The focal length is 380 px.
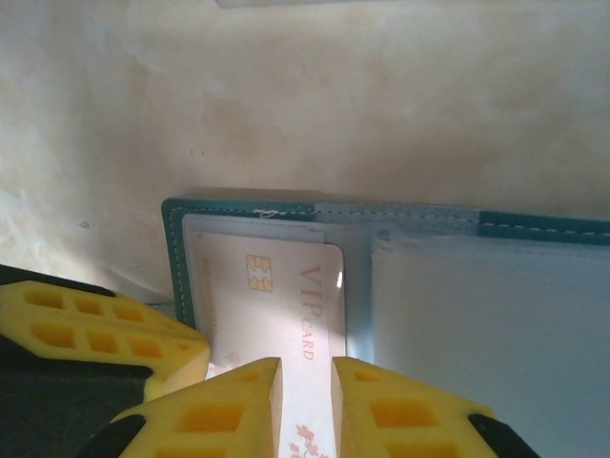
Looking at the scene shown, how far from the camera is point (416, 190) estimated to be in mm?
94

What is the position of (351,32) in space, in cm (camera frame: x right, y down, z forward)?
(1.1, -4.9, 9.1)

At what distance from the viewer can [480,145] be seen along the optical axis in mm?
85

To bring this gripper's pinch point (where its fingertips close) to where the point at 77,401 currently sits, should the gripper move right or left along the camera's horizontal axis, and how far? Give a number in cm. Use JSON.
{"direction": "left", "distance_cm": 5.0}

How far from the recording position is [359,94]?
0.308 ft

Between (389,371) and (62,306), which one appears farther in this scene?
(62,306)

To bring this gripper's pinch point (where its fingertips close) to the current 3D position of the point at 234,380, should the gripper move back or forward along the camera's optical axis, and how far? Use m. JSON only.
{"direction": "back", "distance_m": 0.017}

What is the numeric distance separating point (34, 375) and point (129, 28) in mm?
106

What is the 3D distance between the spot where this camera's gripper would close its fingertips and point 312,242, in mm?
34

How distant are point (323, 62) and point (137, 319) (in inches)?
3.83

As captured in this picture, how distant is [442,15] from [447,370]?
0.277ft

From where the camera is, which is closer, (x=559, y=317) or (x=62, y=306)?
(x=559, y=317)

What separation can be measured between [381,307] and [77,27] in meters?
0.141

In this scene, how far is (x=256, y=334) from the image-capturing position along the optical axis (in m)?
0.120

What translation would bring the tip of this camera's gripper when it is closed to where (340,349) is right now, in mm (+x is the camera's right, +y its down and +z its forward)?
(10, -2, 13)

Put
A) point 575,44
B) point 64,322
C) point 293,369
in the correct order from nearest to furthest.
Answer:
point 575,44 → point 64,322 → point 293,369

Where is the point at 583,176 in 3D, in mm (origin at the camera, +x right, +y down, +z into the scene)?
(58, -12, 78)

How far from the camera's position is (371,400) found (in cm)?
6.9

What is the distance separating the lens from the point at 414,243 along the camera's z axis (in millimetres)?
92

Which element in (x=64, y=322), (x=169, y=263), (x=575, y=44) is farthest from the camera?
(x=169, y=263)

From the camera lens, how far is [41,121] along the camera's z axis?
15.5 centimetres

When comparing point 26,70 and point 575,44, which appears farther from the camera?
point 26,70

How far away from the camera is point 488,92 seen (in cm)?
8.1

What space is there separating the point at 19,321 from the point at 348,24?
0.106m

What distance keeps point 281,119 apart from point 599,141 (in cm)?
7.4

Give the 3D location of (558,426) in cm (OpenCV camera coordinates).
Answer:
(6.1, 4.6, 8.9)

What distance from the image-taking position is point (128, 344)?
0.337 feet
